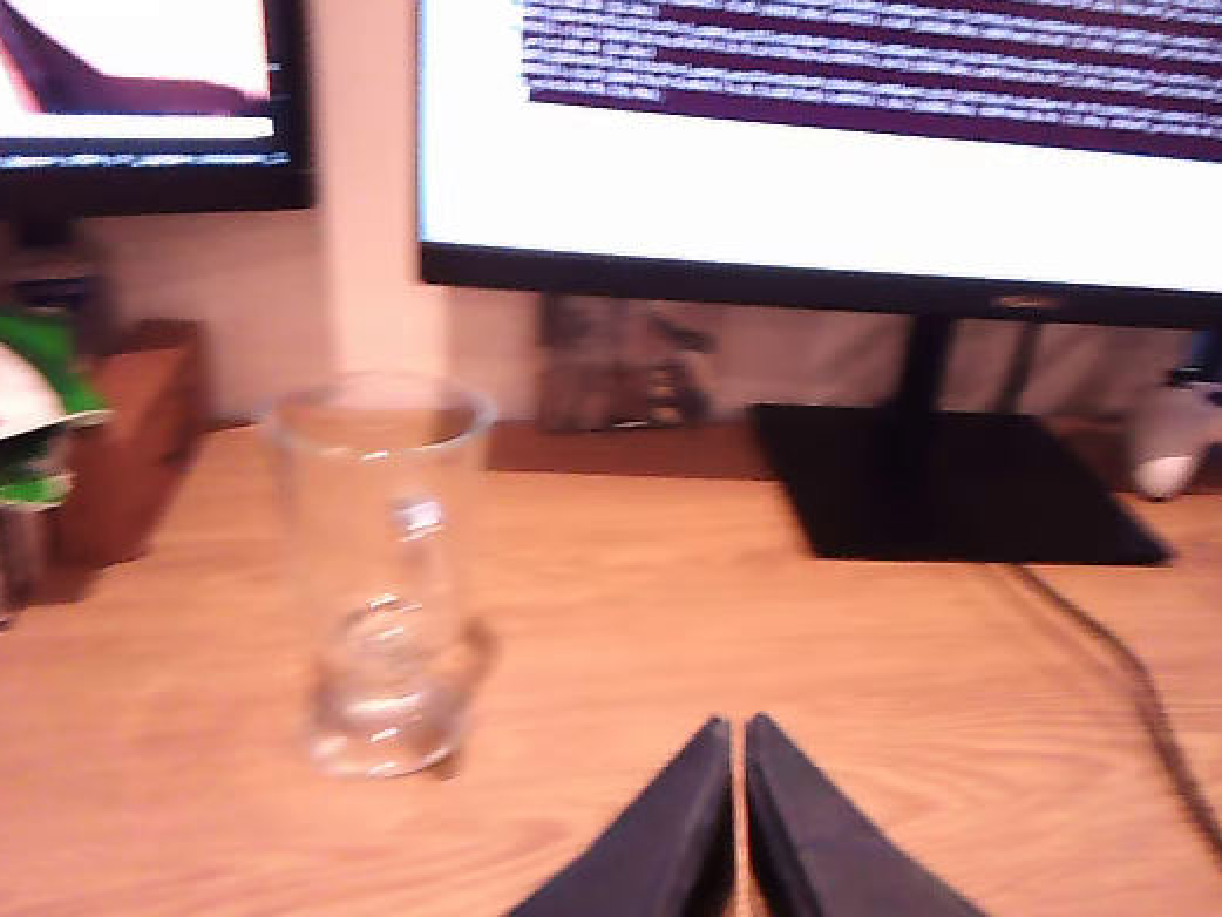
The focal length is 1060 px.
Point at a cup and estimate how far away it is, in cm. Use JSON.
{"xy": [369, 526], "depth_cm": 28.8}
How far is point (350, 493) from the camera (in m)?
0.283
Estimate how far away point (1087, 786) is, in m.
0.368
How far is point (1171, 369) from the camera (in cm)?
66.5
